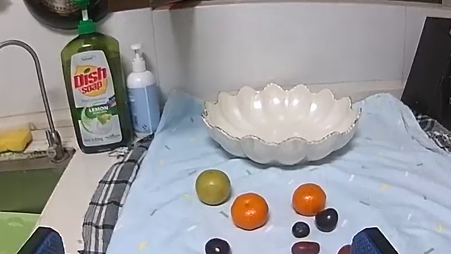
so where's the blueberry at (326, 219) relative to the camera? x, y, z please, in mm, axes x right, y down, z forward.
(143, 107, 393)
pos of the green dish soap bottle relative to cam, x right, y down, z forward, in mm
(-207, -122, 584)
